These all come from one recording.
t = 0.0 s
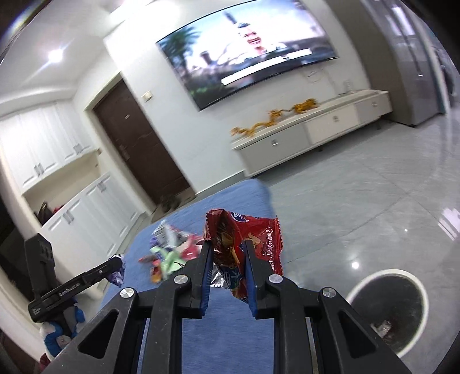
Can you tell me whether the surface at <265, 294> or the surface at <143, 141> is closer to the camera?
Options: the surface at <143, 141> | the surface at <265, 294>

the surface at <265, 294>

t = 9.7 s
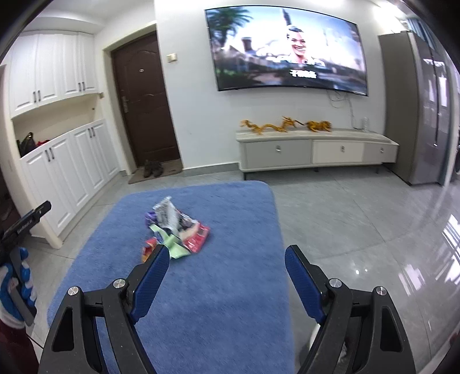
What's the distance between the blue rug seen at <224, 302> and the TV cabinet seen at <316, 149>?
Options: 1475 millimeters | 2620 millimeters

1475 millimeters

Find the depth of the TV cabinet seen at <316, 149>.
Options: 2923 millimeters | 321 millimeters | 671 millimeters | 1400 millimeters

1400 millimeters

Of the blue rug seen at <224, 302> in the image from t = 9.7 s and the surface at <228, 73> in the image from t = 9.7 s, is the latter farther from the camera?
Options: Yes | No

Yes

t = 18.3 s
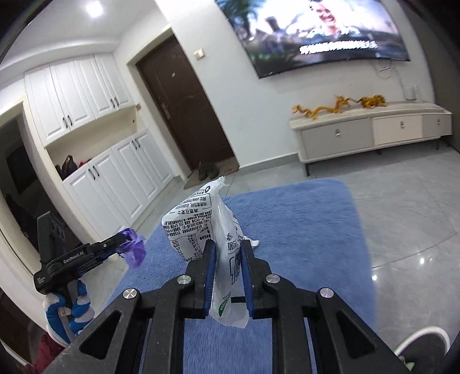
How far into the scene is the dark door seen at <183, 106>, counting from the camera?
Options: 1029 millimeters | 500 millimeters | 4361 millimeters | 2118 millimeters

2118 millimeters

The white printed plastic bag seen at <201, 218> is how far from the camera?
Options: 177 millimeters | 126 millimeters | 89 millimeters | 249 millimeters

126 millimeters

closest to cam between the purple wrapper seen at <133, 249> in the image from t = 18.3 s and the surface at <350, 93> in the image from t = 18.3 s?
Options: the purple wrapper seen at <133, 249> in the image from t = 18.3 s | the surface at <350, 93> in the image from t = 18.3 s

the purple wrapper seen at <133, 249> in the image from t = 18.3 s

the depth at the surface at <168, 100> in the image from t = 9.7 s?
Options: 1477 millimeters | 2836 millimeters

1477 millimeters

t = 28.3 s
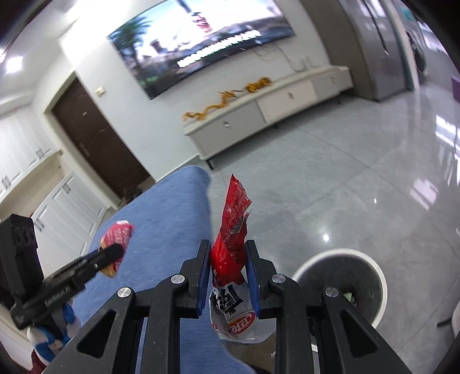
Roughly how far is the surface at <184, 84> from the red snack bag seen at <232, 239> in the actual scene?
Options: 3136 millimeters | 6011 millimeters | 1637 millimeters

1637 millimeters

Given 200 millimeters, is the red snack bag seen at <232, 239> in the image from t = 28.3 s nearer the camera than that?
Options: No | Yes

Yes

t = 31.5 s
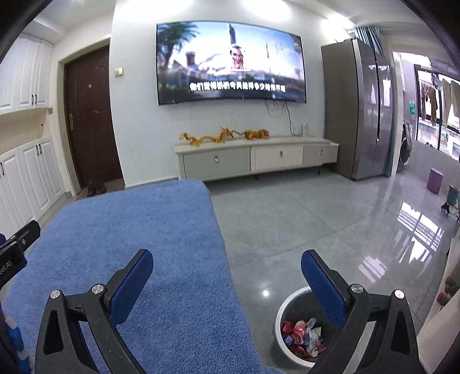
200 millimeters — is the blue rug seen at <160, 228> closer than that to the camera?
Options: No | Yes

No

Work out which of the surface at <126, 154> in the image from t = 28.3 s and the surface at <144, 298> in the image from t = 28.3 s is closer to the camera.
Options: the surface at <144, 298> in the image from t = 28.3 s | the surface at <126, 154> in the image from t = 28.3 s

the surface at <144, 298> in the image from t = 28.3 s

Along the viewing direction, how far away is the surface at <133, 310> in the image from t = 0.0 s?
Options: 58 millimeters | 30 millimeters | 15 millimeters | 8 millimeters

58 millimeters

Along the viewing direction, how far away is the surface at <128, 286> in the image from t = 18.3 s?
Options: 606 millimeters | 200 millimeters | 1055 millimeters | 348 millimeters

348 millimeters

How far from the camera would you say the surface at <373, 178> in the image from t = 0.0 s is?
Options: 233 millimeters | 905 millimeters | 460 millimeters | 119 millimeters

905 millimeters

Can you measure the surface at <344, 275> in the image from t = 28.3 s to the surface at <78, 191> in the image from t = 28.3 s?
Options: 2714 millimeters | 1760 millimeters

2714 millimeters

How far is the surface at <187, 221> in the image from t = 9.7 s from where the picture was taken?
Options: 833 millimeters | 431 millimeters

431 millimeters

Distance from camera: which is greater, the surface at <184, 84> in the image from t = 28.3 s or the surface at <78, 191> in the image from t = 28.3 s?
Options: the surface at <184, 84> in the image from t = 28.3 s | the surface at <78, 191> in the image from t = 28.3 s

the surface at <78, 191> in the image from t = 28.3 s

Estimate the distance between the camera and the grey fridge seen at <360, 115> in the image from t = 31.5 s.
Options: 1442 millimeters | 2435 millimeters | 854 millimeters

1442 millimeters

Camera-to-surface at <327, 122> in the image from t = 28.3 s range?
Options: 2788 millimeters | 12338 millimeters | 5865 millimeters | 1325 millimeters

1325 millimeters

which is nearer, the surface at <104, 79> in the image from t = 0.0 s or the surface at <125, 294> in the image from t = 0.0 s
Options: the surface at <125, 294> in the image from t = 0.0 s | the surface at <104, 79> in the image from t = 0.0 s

the surface at <125, 294> in the image from t = 0.0 s

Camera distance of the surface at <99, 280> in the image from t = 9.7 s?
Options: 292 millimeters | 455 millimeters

292 millimeters

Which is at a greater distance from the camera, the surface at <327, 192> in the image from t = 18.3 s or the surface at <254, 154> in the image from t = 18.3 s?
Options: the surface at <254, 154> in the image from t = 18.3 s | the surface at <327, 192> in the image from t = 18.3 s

the surface at <254, 154> in the image from t = 18.3 s

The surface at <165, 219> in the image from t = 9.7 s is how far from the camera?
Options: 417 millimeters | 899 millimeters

417 millimeters

